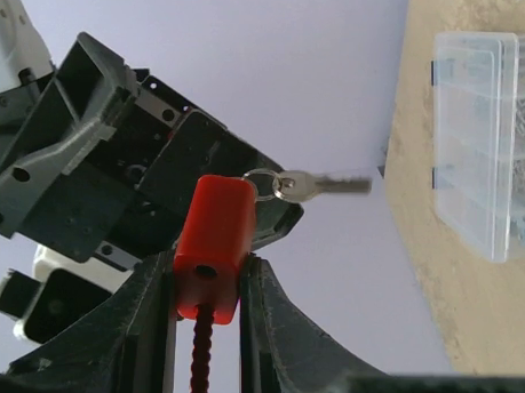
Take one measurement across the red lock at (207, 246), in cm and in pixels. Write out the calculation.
Physical span ≈ 1.8 cm
Opposite edges: (179, 240), (246, 256)
Apparent span = √((246 - 179)² + (256 - 240)²) = 69 px
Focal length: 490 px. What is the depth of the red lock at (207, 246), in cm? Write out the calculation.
Depth = focal length · physical span / apparent span = 490 · 1.8 / 69 = 12.8 cm
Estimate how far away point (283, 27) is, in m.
0.751
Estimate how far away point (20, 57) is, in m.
0.293
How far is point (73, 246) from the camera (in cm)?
25.2
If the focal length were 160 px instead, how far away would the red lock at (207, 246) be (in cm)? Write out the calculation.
Depth = focal length · physical span / apparent span = 160 · 1.8 / 69 = 4.2 cm
